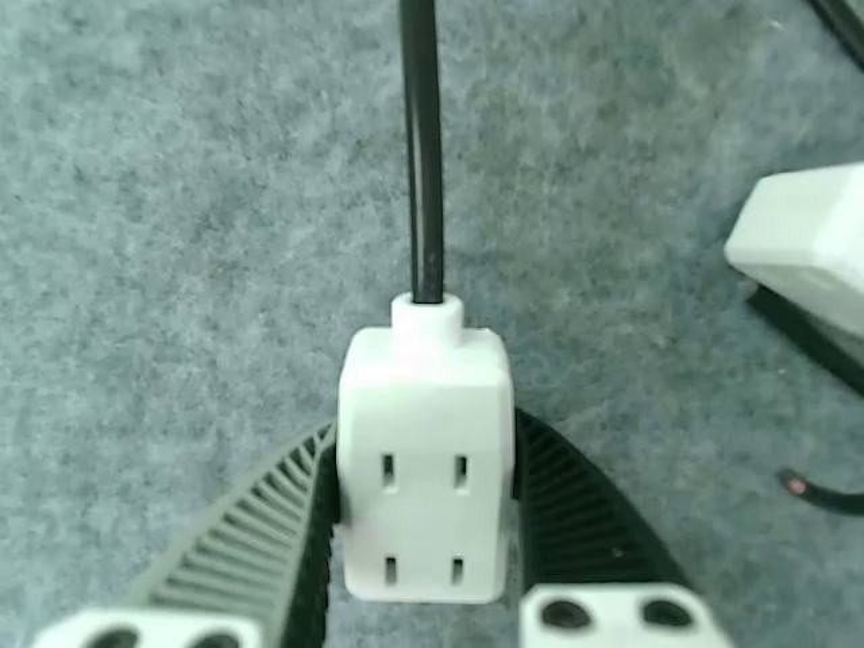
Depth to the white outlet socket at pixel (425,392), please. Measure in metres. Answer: 0.10 metres
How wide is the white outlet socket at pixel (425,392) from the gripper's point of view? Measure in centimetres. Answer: 3 centimetres
